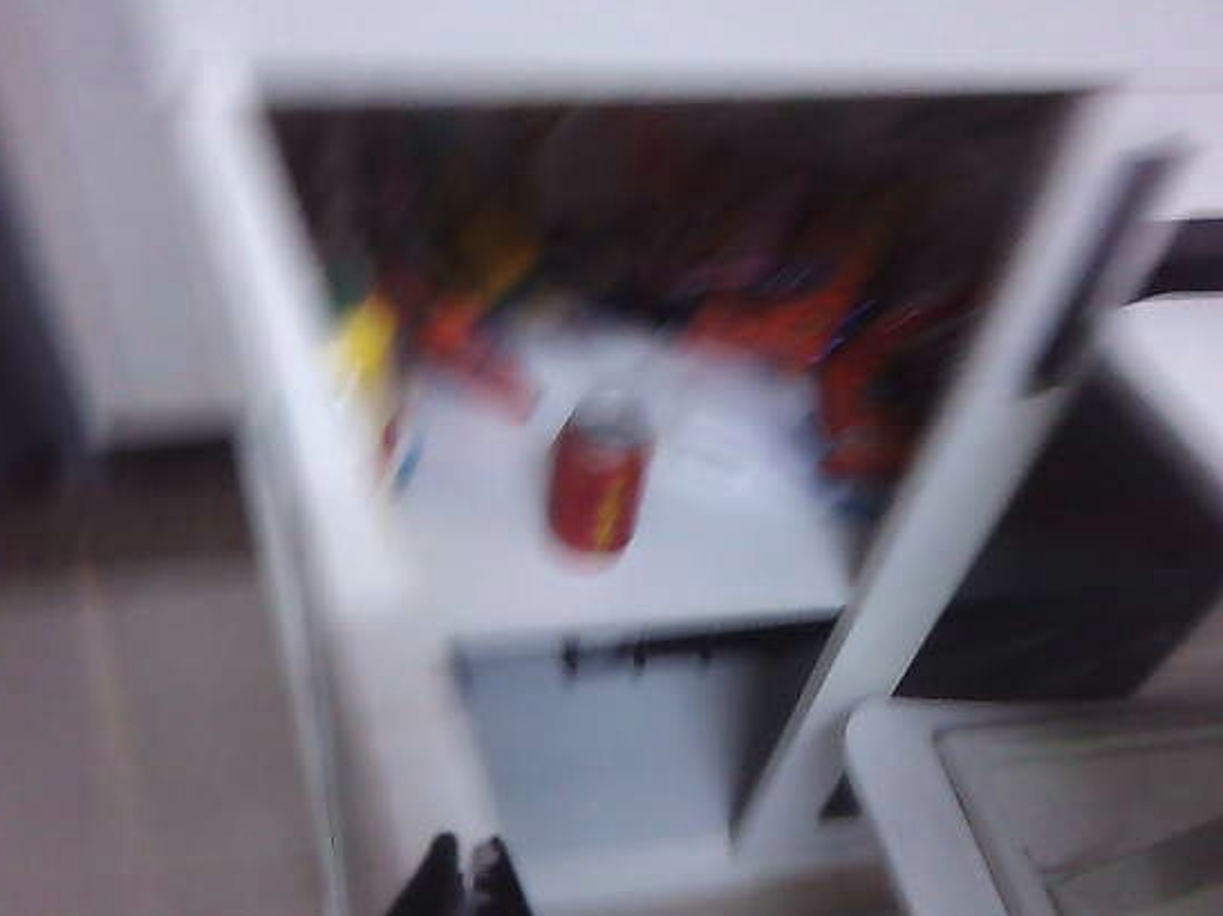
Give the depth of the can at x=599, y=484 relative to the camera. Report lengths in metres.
0.687
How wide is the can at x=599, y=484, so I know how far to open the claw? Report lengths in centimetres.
7.0
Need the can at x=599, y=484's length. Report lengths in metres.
0.124
